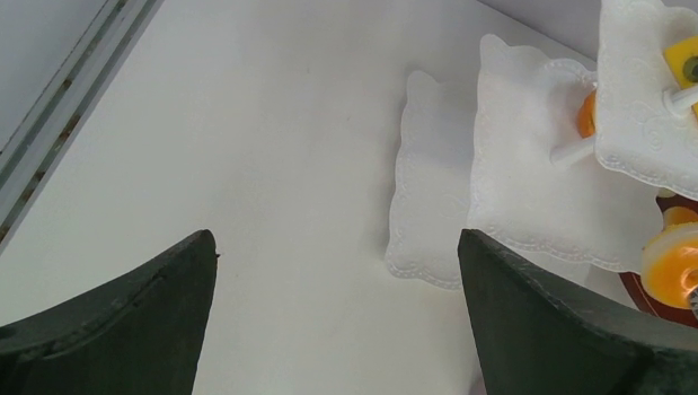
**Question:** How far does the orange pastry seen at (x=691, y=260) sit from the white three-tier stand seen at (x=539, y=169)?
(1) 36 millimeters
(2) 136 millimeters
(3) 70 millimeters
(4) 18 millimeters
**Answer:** (2) 136 millimeters

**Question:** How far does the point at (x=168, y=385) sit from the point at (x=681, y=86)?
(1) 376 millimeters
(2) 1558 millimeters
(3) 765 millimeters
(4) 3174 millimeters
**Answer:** (1) 376 millimeters

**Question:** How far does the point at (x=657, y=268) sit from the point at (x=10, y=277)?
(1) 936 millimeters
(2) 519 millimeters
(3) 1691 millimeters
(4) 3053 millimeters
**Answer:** (2) 519 millimeters

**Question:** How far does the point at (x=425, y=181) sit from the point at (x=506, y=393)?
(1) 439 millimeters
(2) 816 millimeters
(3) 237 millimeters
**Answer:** (1) 439 millimeters

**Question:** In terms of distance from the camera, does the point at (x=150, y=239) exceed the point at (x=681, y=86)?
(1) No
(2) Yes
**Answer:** (2) Yes

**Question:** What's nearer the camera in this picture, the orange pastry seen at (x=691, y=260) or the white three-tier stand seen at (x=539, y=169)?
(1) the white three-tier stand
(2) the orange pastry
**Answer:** (2) the orange pastry

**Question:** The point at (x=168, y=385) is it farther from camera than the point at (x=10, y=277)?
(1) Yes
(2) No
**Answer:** (2) No

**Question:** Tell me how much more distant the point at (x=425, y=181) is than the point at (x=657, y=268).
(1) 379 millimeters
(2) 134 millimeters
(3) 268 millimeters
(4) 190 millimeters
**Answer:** (4) 190 millimeters

